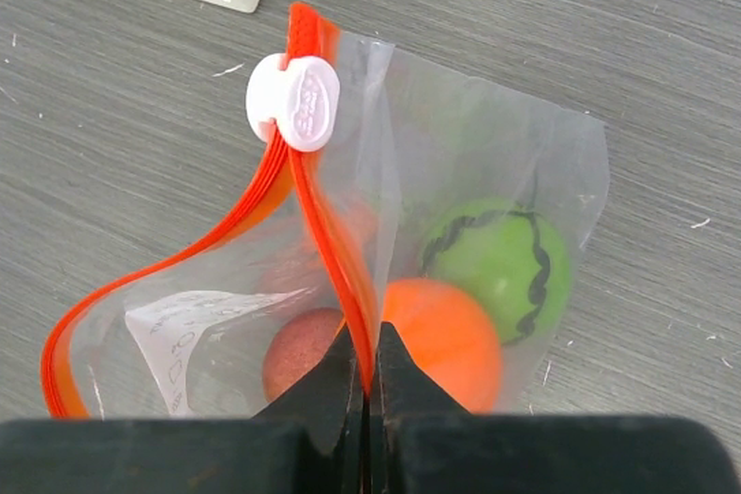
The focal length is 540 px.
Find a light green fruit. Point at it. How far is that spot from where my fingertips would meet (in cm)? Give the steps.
Where the fingertips would meet: pixel (368, 331), depth ≈ 14.9 cm
Light green fruit: pixel (490, 247), depth ≈ 35.5 cm
Forward = object depth − fingertip depth = 35.5 − 14.9 = 20.6 cm
Right of the fingertips ≈ 7.8 cm
Down from the fingertips ≈ -3.1 cm
Straight-line distance = √(forward² + right² + down²) = √(20.6² + 7.8² + (-3.1)²) = 22.2 cm
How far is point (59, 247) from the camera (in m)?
0.41
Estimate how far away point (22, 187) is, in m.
0.42
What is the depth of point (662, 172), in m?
0.34
